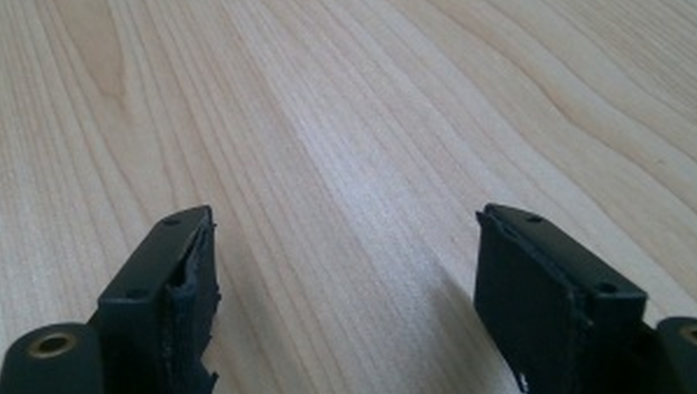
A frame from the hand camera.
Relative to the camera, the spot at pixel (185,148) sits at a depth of 5.0 in.
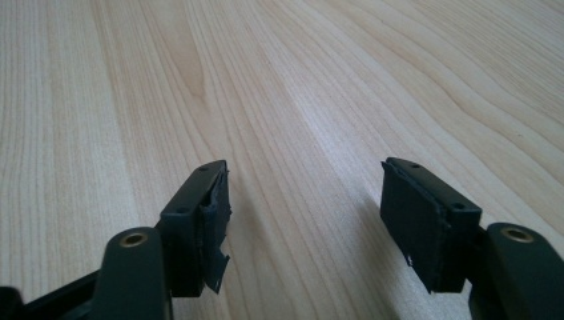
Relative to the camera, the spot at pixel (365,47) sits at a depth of 6.1 in.
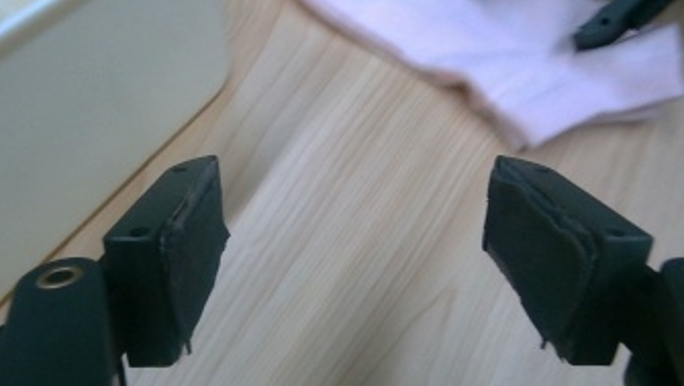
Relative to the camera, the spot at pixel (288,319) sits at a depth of 5.6 in.
